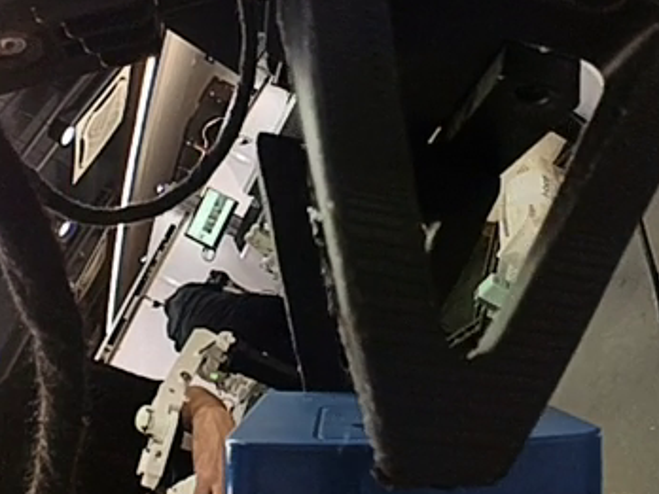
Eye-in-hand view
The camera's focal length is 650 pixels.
Pixel x=589, y=445 closer than pixel x=642, y=390? (Y/N) Answer: Y
How much distance separates the camera from pixel x=641, y=398 (cm)? Answer: 53.0
Pixel x=642, y=390 and pixel x=641, y=398: distance (cm)? Answer: 0.7
Pick the farther one: pixel x=343, y=122 or pixel x=453, y=178. Answer: pixel x=453, y=178
Need depth of pixel x=531, y=457 from the camera. (Unit: cm) Answer: 9.0
